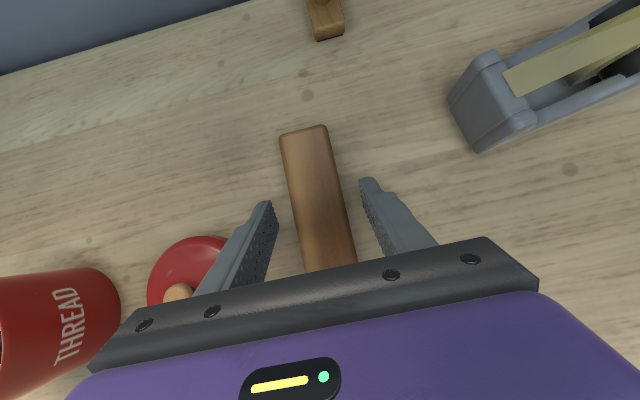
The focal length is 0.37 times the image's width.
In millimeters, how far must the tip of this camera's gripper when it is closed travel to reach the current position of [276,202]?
53

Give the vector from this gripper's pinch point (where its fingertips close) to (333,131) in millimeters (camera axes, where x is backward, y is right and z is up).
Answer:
(-40, 14, 65)

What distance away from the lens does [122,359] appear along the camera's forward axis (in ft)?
0.203

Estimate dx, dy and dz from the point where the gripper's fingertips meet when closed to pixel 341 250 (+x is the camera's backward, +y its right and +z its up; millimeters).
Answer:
(9, 17, -33)

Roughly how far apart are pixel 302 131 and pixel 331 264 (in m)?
0.101

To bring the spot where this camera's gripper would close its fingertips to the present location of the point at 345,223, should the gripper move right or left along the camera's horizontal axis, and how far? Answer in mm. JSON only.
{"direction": "right", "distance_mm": 20}

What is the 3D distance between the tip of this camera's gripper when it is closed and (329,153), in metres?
0.039

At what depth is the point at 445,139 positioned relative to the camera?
0.214m

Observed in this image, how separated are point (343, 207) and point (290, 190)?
0.136 feet

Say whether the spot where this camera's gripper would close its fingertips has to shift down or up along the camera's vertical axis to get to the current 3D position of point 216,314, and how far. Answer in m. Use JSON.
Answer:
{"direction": "down", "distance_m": 0.029}

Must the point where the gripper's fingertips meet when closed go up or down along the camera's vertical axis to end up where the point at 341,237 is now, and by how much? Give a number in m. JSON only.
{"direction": "down", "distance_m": 0.024}

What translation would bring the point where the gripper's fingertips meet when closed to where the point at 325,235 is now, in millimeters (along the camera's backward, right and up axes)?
(7, 6, -23)

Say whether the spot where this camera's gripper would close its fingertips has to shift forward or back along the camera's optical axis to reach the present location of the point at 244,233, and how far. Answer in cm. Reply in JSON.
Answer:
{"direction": "back", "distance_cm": 4.8}

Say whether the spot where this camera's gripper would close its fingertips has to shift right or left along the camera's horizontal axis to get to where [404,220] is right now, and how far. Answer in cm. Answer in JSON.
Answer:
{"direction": "right", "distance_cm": 3.9}

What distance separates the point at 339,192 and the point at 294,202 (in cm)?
3.4

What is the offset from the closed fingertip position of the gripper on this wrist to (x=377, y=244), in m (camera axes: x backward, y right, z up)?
(-0.023, 0.050, -0.034)

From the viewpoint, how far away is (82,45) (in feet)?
0.873

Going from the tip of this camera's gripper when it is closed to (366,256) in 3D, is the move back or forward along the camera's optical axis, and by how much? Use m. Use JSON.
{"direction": "forward", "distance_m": 0.023}

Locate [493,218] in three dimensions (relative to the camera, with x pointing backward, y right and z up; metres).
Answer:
(-0.202, 0.140, -0.015)

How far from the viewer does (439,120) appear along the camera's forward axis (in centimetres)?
21.7
